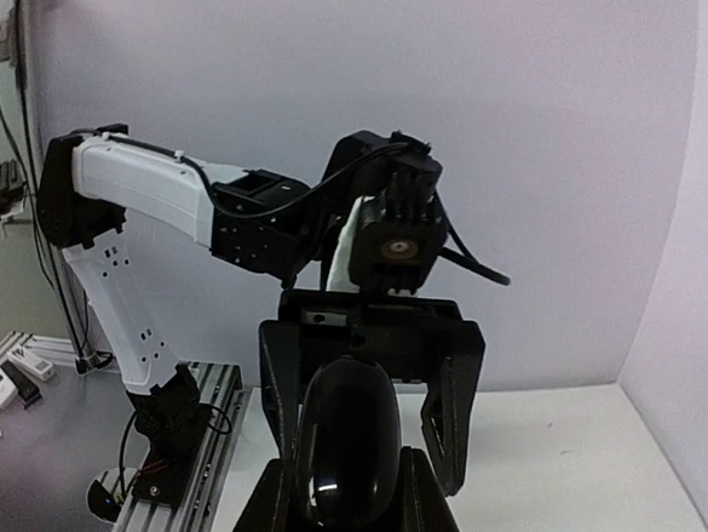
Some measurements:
The distance between the lens and the glossy black pebble-like charging case at (347, 452) is 7.2 cm.
The range from the camera to the surface at (579, 89) is 49.9 cm.
The depth gap between the surface at (553, 496) and the farther surface at (628, 312) is 17.0 cm.
Measured from the camera, the surface at (18, 355) sits behind the surface at (134, 464) by 15.1 cm.
Measured from the camera, the surface at (23, 75) is 45.1 cm away.
Along the camera's viewing axis, the surface at (95, 28) is 45.3 cm out.
